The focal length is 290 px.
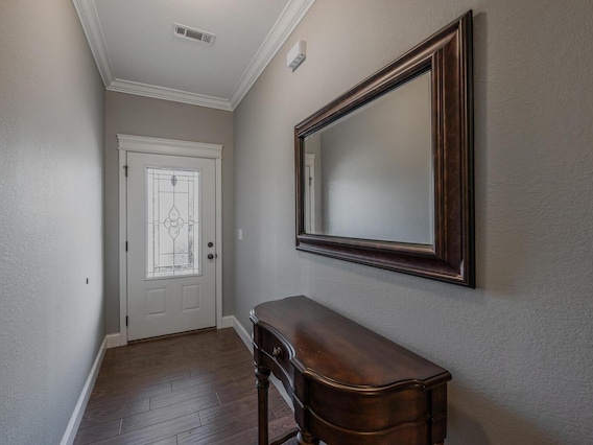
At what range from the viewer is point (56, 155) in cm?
147

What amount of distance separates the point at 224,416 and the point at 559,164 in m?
2.18

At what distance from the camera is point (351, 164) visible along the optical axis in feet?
4.68

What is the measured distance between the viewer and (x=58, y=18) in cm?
150

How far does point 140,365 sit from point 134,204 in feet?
5.13

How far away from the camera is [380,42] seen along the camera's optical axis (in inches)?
48.7

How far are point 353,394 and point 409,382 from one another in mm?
174

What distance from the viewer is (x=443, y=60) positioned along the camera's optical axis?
0.94 metres

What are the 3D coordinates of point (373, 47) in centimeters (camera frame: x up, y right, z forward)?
(77, 34, 128)

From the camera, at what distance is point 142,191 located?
119 inches

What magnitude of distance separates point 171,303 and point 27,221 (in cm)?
224

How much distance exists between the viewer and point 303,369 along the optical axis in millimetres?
940

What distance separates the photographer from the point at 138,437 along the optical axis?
1.71m

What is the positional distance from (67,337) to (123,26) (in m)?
2.12

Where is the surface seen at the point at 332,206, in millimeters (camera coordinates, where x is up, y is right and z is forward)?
(88, 194, 1565)

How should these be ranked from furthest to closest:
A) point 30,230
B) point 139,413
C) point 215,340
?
point 215,340 → point 139,413 → point 30,230

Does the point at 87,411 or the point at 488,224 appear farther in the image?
the point at 87,411

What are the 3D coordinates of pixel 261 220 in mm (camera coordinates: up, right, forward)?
(14, -314, 2557)

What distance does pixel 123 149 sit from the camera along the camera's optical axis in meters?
2.94

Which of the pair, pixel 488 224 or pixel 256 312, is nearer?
pixel 488 224

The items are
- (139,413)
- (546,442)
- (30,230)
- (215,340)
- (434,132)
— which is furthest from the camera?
(215,340)

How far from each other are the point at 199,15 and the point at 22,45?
1.18 meters

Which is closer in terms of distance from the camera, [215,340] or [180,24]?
[180,24]
